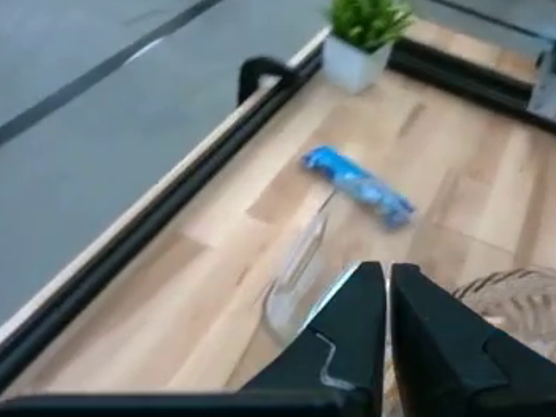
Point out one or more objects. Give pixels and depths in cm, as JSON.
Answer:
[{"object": "blue bar", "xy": [360, 186], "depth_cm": 53.8}]

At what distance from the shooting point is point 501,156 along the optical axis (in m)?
0.61

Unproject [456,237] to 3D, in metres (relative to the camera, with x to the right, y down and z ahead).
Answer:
(0.187, 0.030, 0.519)

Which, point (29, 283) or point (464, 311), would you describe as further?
point (29, 283)

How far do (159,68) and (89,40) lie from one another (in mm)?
341

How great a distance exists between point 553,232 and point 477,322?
53.3 centimetres

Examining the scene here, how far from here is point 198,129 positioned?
184.2 centimetres

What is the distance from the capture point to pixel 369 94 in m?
0.67

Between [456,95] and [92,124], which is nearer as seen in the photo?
[456,95]

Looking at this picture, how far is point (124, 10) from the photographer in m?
2.34

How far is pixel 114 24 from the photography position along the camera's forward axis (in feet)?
7.40

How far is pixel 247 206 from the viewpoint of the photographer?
1.724 feet

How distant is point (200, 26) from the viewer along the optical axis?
2302 mm

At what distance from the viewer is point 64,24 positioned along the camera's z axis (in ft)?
7.30

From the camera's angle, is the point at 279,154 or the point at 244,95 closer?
the point at 279,154

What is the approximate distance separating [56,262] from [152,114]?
25.79 inches

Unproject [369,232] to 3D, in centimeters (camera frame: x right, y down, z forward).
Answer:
(9.4, 2.4, 51.6)

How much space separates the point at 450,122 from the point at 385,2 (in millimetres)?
174
